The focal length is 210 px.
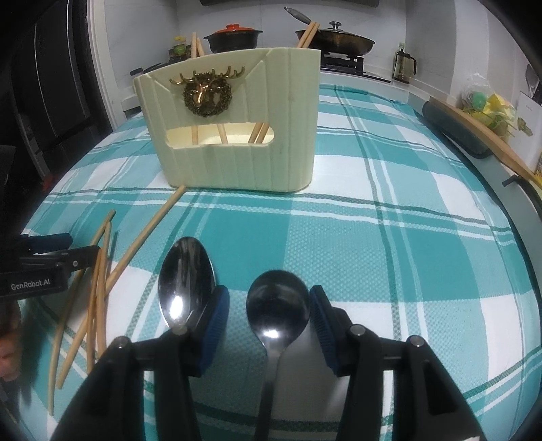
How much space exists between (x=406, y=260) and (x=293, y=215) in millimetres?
99

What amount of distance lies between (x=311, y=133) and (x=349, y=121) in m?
0.222

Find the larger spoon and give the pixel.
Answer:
(186, 281)

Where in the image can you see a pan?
[335,39]

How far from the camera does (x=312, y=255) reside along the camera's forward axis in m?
0.143

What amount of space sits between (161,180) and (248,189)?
0.112 meters

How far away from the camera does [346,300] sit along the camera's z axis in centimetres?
12.0

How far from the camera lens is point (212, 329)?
8.6cm

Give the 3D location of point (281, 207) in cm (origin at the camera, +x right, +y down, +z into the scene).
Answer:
(1.1, -2.3, 17.4)

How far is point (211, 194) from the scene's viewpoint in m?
0.190

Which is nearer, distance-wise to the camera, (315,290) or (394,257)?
(315,290)

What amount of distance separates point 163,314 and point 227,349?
0.044 metres

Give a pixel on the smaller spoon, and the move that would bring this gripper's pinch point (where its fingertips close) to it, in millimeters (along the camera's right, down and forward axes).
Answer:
(276, 309), offset (3, 1, -29)

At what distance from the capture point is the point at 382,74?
0.734 metres

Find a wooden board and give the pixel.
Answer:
(480, 132)

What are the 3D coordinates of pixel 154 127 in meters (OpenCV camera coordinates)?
(-0.101, -0.096, 0.148)

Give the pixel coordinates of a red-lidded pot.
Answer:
(234, 35)

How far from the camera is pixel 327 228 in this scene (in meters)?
0.158

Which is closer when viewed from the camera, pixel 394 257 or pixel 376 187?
pixel 394 257

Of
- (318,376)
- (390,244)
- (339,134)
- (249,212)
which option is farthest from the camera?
(339,134)

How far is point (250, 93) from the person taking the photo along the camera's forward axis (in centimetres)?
11.9

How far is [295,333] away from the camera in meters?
0.101
